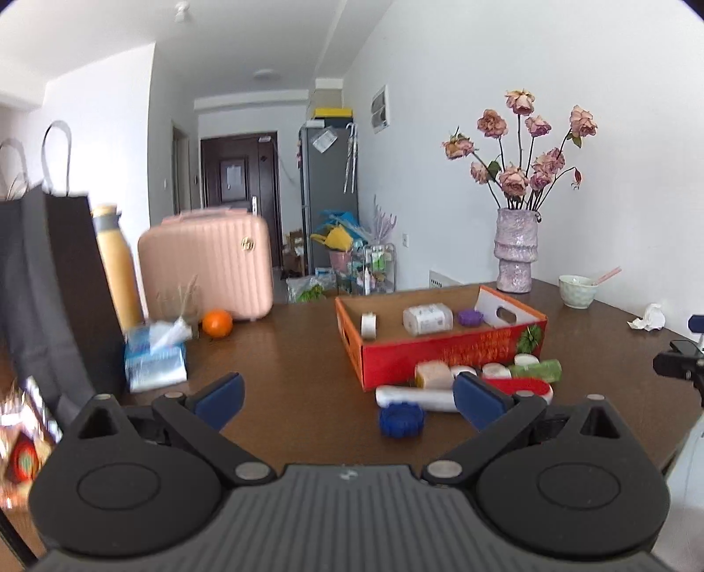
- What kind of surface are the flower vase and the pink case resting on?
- A brown tabletop
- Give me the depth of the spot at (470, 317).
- I'd say 63.0 centimeters.
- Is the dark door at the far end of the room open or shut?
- The dark door is shut.
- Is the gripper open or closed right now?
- Open
